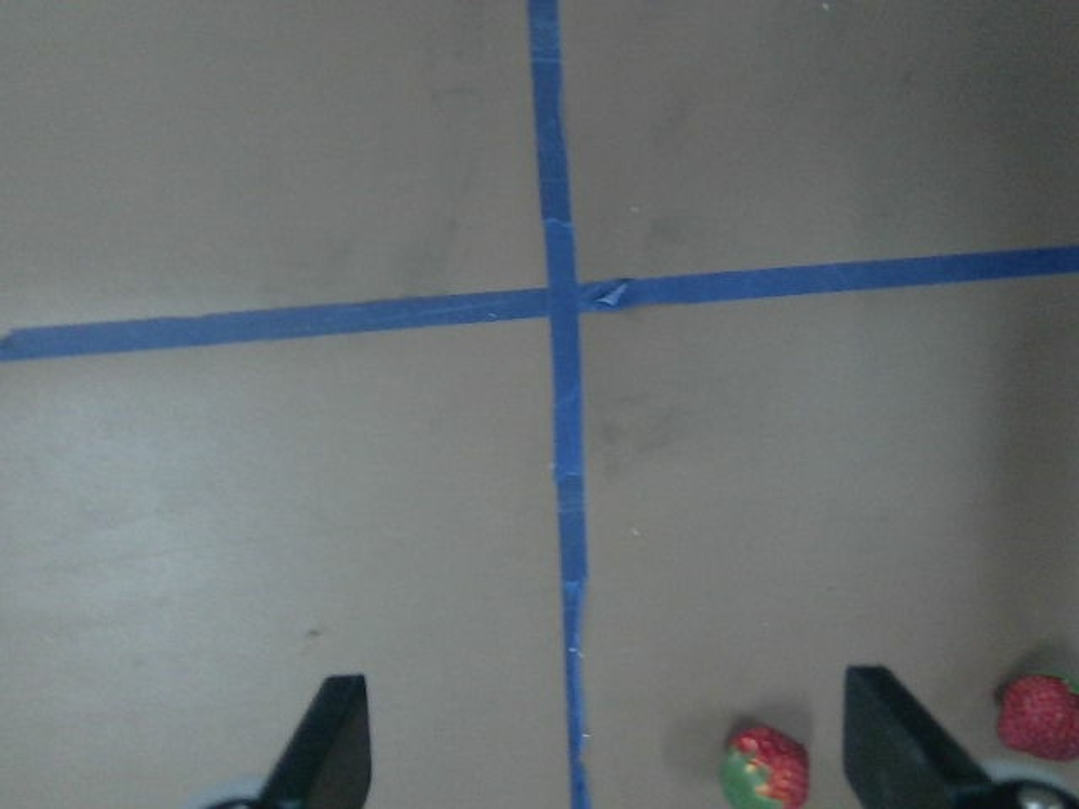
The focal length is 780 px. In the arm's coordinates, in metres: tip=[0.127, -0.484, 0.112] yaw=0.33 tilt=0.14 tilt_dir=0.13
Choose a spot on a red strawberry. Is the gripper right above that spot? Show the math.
Red strawberry: pixel (1039, 712)
Spot straight below the gripper: (532, 526)
Error right in the image: about 0.189 m
Error up in the image: about -0.081 m
Image right, in the arm's axes = (cos(yaw), sin(yaw)) = (cos(0.33), sin(0.33)) = (0.946, 0.324)
Image up, in the arm's axes = (-sin(yaw), cos(yaw)) = (-0.324, 0.946)
Move = error right * image right + error up * image up = 0.189 * (0.946, 0.324) + (-0.081) * (-0.324, 0.946) = (0.205, -0.015) m
New position = tip + move = (0.127, -0.484) + (0.205, -0.015) = (0.332, -0.499) m
Length of the move = sqrt(0.205^2 + (-0.015)^2) = 0.206 m
Lined up (within 0.02 m)? 0.206 >= 0.02, so no
